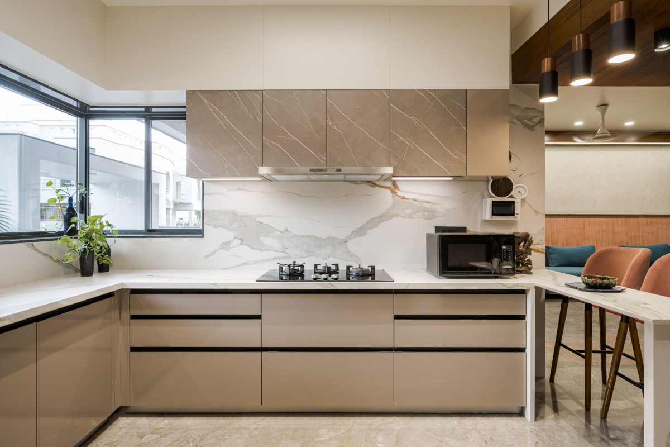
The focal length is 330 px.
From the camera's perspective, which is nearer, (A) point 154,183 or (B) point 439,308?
(B) point 439,308

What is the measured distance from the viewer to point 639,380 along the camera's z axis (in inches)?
108

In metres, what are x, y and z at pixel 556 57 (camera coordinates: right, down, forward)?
(1.65, -1.24, 2.46)

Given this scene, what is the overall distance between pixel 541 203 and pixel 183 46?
10.5 feet

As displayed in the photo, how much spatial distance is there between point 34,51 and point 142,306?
5.56ft

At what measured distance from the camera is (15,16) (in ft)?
6.14

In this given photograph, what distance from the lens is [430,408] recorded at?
2260 mm

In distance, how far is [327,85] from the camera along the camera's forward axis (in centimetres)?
255

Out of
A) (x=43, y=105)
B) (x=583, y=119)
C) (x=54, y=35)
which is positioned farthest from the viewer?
(x=583, y=119)

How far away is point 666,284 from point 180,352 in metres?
3.57

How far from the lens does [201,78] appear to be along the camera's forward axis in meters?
2.56

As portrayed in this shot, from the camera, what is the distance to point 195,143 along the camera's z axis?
254 cm

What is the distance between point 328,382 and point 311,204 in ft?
4.63

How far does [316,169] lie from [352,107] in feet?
2.00

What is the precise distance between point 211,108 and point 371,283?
1778mm

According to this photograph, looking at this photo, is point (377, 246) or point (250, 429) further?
point (377, 246)

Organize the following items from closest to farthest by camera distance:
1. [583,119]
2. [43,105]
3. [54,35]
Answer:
[54,35], [43,105], [583,119]

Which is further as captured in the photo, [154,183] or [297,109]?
[154,183]

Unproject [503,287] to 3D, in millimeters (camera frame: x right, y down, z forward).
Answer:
(1116, 424, 2197)

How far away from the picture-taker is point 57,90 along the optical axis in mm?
2574

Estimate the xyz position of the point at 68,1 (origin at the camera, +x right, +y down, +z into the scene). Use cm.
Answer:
(-180, -150, 223)

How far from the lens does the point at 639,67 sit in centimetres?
248

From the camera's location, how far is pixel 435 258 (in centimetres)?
244
